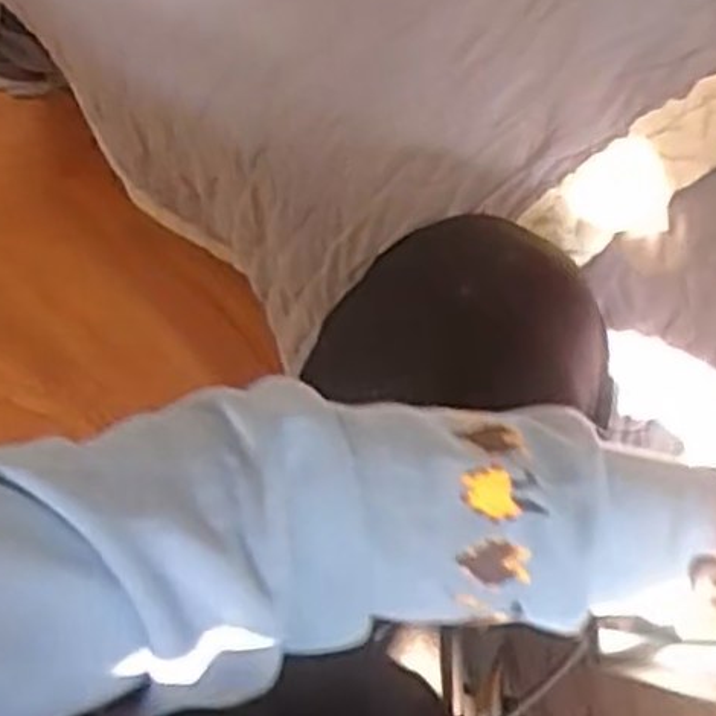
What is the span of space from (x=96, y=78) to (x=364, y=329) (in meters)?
0.387

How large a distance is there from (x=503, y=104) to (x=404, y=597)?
328 millimetres

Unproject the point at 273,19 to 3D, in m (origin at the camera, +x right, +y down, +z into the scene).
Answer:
(-0.052, -0.213, 0.628)

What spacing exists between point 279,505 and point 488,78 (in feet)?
1.171

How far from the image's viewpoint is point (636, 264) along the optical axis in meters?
0.543

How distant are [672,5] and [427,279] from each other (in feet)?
0.801

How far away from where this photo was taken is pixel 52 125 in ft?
3.778

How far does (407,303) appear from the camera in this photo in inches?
20.02

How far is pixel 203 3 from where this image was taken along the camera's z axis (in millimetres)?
643

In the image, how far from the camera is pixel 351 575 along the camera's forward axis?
1.095 ft

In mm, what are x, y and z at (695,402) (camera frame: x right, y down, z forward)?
(177, 23, 524)

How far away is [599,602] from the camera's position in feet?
1.198

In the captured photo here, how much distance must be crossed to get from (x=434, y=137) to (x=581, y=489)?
0.977 feet

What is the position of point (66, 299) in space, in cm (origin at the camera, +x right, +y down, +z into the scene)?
(-28.2, -6.4, 105.1)

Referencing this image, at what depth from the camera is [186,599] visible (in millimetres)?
292

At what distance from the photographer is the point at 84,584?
0.275 meters

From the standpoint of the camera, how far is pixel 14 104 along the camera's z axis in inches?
45.92
